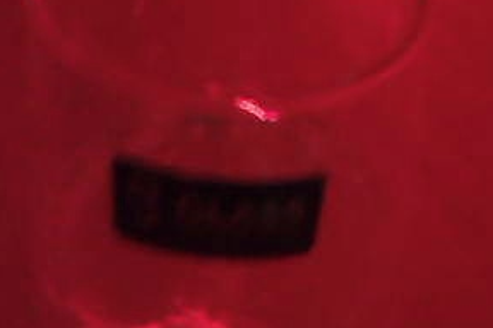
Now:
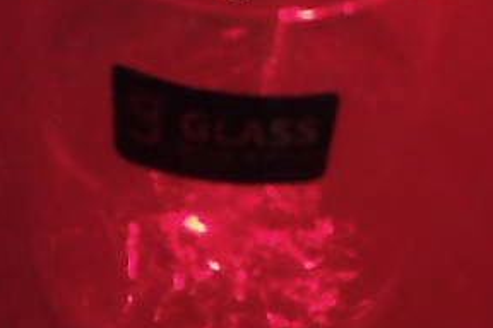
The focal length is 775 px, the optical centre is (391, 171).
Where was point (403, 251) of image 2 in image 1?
[390, 314]
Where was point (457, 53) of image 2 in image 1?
[439, 130]
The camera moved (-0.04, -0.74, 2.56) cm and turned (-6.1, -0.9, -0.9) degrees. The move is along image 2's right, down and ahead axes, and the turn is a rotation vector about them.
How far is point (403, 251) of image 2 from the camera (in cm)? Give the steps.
Same point in image 1: (390, 314)
Lens distortion: small
Corrected for the turn = (390, 314) rotated by (6.1, 0.9, 0.9) degrees = (401, 230)
Parallax in y = 230 - 251 = -21 px
Pixels from centre = 230 - 171 = 59 px
Depth = (focal length · move down - pixels from centre · move ahead) / parallax = (775 · (-0.74) - 59 · 2.56) / (-21) = (-573.5 - 151.04) / (-21) = -724.54 / (-21) = 34.5 cm
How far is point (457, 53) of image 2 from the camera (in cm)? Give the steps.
Same point in image 1: (439, 130)
Lens distortion: small
Corrected for the turn = (439, 130) rotated by (6.1, 0.9, 0.9) degrees = (453, 47)
Parallax in y = 47 - 53 = -6 px, too small to triangulate
Depth by eye ≈ 43.5 cm
